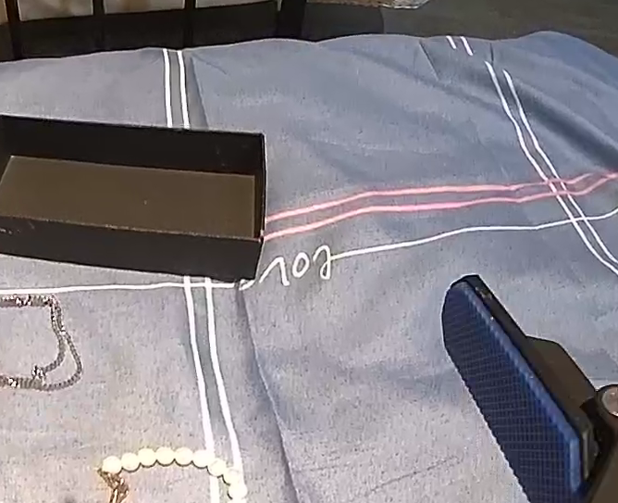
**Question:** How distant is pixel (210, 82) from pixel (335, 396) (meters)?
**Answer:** 0.28 m

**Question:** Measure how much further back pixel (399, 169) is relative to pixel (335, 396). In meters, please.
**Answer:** 0.11 m

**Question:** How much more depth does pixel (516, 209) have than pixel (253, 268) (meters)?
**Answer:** 0.08 m

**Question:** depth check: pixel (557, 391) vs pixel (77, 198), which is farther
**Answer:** Pixel (77, 198)

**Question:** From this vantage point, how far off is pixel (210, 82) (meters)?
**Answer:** 0.46 m

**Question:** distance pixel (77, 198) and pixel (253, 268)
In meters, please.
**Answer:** 0.14 m

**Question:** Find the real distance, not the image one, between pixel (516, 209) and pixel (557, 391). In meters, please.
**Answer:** 0.38 m

